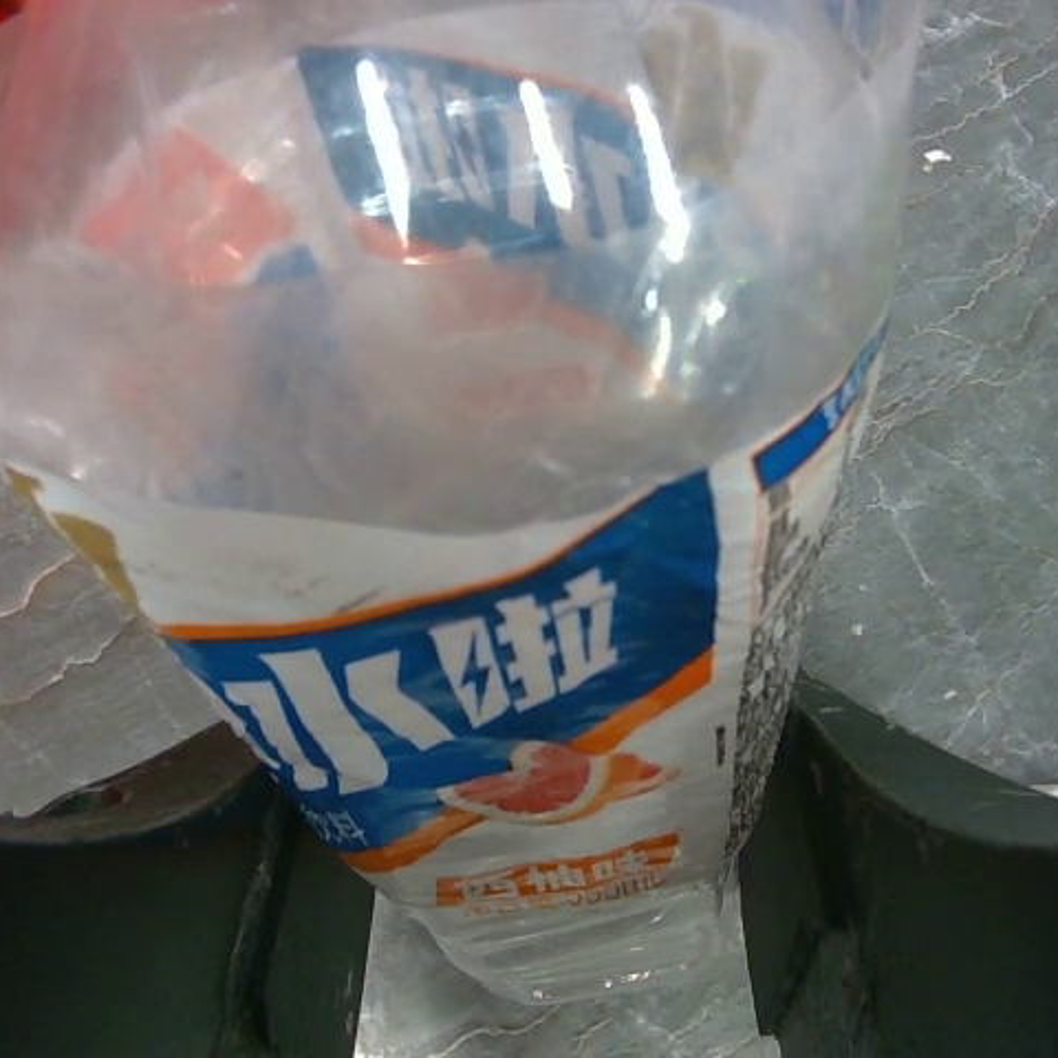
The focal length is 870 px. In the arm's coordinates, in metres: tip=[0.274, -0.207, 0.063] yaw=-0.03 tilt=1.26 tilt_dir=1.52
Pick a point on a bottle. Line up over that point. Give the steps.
Bottle: at (424, 342)
Where the gripper would land: (561, 645)
Offset right in the image: about -0.015 m
Offset up in the image: about -0.003 m
Image right, in the arm's axes = (cos(yaw), sin(yaw)) = (cos(-0.03), sin(-0.03)) = (1.000, -0.030)
Image up, in the arm's axes = (-sin(yaw), cos(yaw)) = (0.030, 1.000)
Move = offset right * image right + offset up * image up = -0.015 * (1.000, -0.030) + (-0.003) * (0.030, 1.000) = (-0.015, -0.003) m
New position = tip + move = (0.274, -0.207) + (-0.015, -0.003) = (0.259, -0.210) m
Length of the move = sqrt((-0.015)^2 + (-0.003)^2) = 0.015 m
Lined up already (within 0.02 m)? 0.015 < 0.02, so yes
